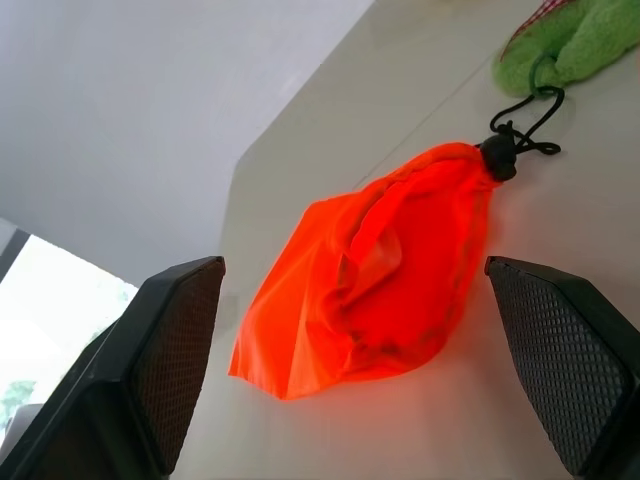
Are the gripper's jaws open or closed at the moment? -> The gripper is open, with a wide gap between its jaws.
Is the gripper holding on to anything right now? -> No, nothing
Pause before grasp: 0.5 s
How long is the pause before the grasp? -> 0.5 s
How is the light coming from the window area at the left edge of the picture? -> Very bright and overexposed
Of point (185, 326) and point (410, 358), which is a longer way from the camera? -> Point (410, 358).
